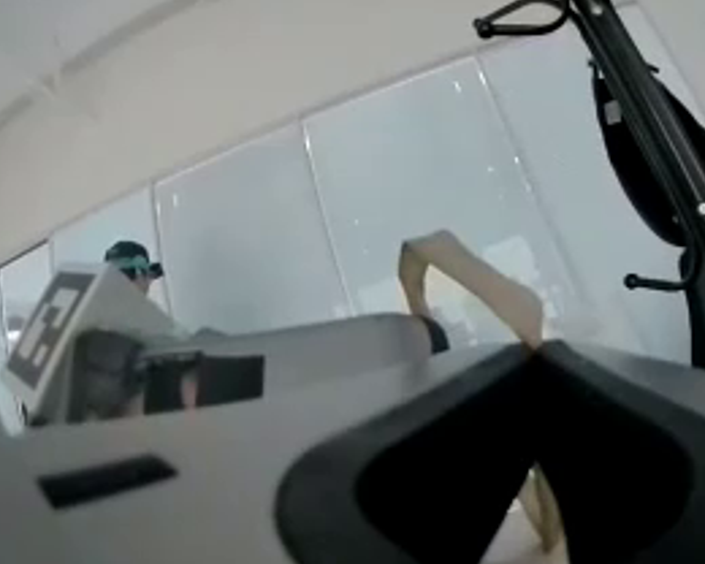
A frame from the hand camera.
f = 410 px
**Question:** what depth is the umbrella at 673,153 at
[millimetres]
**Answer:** 293 millimetres

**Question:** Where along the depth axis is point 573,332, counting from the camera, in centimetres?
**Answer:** 182.1 centimetres

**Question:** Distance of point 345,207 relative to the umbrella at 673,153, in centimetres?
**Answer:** 198.2 centimetres

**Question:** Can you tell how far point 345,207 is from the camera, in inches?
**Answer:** 87.6 inches

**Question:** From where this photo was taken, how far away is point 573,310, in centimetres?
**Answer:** 181.6 centimetres

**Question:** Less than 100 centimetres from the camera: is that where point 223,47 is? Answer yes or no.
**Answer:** No

